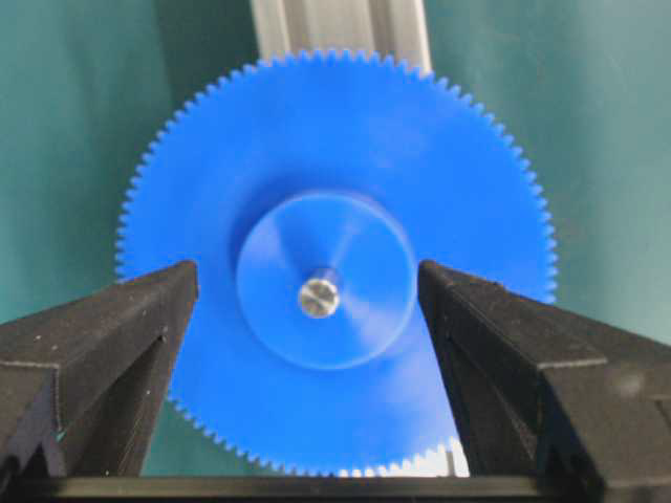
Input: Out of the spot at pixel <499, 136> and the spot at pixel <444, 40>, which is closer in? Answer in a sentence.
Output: Weighing the spot at pixel <499, 136> against the spot at pixel <444, 40> for camera distance, the nearer is the spot at pixel <499, 136>.
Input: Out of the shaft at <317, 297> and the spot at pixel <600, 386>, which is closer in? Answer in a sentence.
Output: Weighing the shaft at <317, 297> against the spot at pixel <600, 386> for camera distance, the nearer is the spot at pixel <600, 386>.
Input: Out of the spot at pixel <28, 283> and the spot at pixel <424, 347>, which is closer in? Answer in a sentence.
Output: Weighing the spot at pixel <28, 283> against the spot at pixel <424, 347> for camera distance, the nearer is the spot at pixel <424, 347>.
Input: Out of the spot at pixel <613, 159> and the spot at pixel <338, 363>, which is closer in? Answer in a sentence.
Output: Weighing the spot at pixel <613, 159> against the spot at pixel <338, 363> for camera distance, the nearer is the spot at pixel <338, 363>.
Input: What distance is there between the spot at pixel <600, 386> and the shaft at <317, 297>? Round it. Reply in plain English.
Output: Straight-line distance, the spot at pixel <600, 386> to the shaft at <317, 297>: 5 in.
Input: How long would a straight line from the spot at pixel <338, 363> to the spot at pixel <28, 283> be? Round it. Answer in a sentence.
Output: Measured point to point, the spot at pixel <338, 363> and the spot at pixel <28, 283> are 6 in apart.
